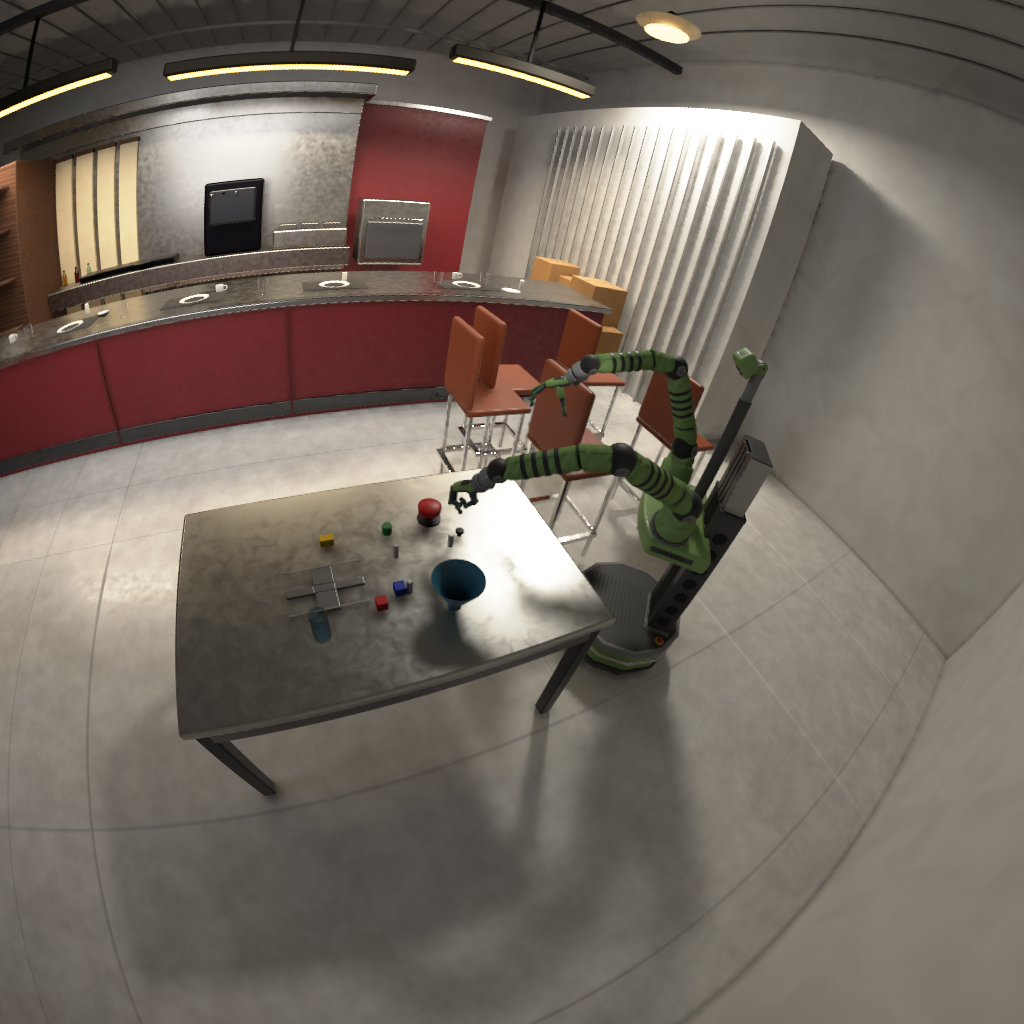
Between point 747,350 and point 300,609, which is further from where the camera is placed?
point 747,350

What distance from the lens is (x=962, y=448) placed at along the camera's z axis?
235.5cm

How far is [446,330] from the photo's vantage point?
352.1 cm

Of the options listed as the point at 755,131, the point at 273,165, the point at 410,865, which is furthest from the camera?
the point at 273,165

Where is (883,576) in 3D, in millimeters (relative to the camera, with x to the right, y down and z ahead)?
(3695, 642, 3242)

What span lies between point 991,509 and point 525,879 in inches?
173.89

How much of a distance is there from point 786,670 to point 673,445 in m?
1.75

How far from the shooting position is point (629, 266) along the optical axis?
4560 mm

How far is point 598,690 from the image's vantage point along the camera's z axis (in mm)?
2072

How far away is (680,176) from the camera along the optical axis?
11.536 feet

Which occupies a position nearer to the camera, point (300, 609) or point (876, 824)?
point (300, 609)

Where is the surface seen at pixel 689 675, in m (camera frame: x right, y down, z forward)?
(0.999, 0.920, 2.219)

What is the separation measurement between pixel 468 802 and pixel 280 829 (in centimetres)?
79.5

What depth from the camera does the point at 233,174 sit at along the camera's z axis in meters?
3.54

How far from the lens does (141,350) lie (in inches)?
91.23

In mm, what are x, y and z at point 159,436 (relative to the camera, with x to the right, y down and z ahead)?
(-2946, -631, 2809)

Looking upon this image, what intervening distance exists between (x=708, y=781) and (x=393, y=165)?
722.8 centimetres

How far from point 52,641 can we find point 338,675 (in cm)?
212.5

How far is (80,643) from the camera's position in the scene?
147.6 cm

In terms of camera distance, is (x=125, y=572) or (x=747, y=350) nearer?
(x=747, y=350)

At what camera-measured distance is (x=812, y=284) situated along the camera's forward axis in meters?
3.35

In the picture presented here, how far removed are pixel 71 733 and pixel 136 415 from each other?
2.52m

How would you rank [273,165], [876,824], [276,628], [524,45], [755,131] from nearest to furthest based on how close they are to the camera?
[276,628]
[876,824]
[755,131]
[273,165]
[524,45]
